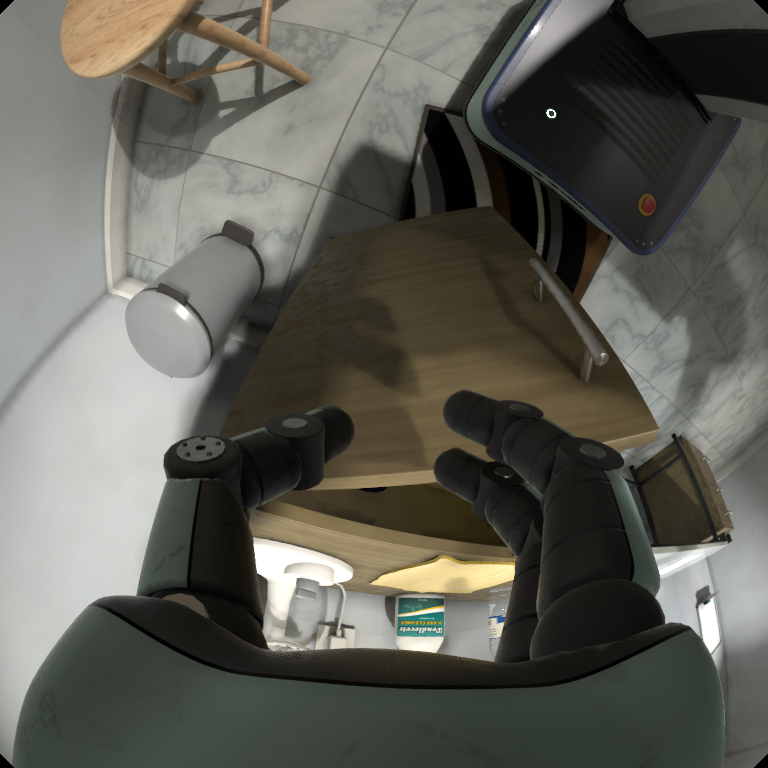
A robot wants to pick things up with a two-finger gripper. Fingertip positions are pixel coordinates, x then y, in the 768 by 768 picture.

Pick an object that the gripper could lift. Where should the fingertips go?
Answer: [[643, 217], [651, 192]]

